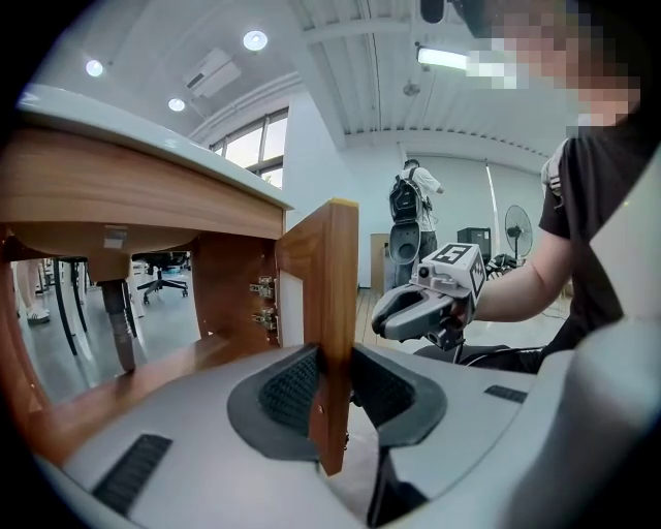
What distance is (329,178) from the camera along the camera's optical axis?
104.86 inches

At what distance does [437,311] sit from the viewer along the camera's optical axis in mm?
175

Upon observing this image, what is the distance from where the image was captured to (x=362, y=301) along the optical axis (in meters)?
1.87

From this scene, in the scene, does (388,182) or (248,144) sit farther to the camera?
(248,144)

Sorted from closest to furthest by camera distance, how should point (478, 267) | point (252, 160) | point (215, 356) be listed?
1. point (478, 267)
2. point (215, 356)
3. point (252, 160)

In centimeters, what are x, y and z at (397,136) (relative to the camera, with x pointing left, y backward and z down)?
(-118.0, -224.5, -239.0)

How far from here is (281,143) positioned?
319.6 cm

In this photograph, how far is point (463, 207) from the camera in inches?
88.02

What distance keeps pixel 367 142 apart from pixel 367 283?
8.558ft

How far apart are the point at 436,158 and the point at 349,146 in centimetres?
165.9

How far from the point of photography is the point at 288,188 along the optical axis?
113.67 inches

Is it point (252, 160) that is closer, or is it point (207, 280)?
point (207, 280)

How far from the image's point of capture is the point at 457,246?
229 mm

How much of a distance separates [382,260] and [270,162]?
343.4 centimetres

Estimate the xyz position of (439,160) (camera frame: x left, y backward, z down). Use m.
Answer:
(-2.004, -2.254, -2.007)

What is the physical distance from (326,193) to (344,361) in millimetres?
2971

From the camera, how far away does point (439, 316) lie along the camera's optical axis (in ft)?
0.58

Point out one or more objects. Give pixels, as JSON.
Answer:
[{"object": "person", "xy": [426, 182]}]
